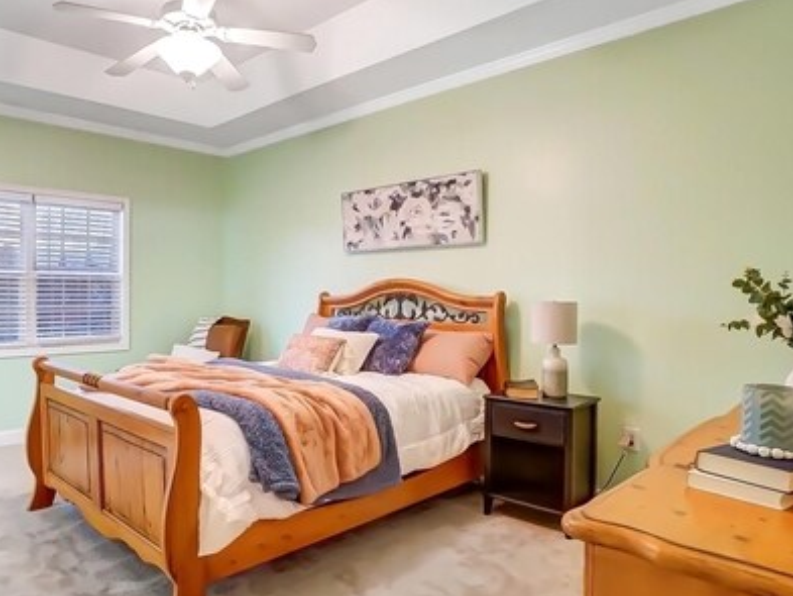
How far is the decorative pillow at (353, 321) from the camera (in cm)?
415.2
